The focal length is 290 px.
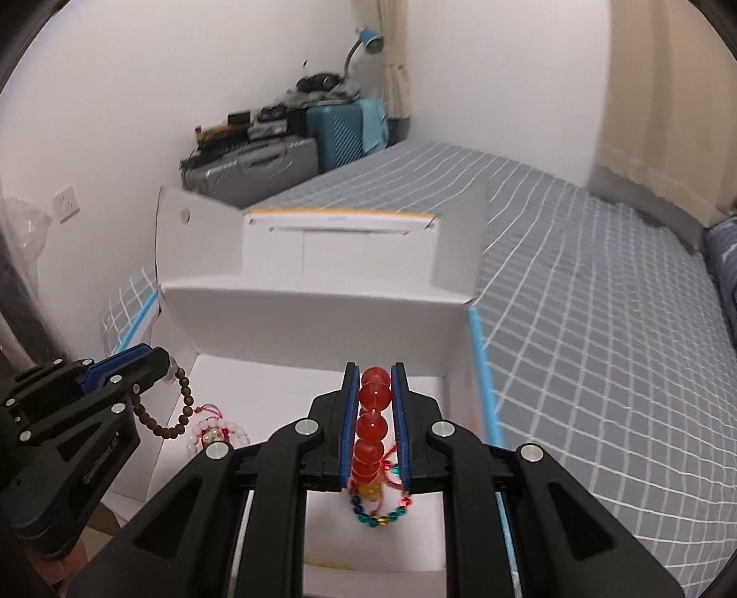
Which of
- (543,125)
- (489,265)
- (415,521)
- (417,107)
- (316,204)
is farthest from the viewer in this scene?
(417,107)

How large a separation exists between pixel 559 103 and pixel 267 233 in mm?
1099

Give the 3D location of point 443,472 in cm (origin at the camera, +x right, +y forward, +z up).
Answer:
(1.8, 6.0, -4.2)

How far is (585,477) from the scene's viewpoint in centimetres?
20.3

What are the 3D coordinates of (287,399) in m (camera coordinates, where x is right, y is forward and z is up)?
(-0.091, 0.301, -0.113)

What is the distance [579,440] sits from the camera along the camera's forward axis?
24.0 centimetres

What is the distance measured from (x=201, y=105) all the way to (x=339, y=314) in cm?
96.2

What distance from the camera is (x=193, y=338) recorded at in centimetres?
31.7

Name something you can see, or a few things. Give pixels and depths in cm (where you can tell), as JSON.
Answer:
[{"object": "grey checked sheet", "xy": [605, 325], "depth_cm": 39.1}, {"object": "multicoloured bead bracelet", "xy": [380, 514]}, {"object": "pink bead bracelet", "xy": [216, 435]}, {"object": "red bead bracelet", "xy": [373, 418]}]

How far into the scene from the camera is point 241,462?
6.4 cm

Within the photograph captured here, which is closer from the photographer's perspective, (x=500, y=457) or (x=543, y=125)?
(x=500, y=457)

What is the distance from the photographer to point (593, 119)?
65.2cm

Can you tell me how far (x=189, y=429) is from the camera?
0.262 metres

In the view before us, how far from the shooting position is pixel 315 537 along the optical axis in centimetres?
19.0

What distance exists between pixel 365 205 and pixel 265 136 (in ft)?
1.541

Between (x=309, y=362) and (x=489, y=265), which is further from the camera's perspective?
(x=489, y=265)

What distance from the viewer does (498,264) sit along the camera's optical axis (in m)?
0.526

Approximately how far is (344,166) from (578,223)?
2.662 ft
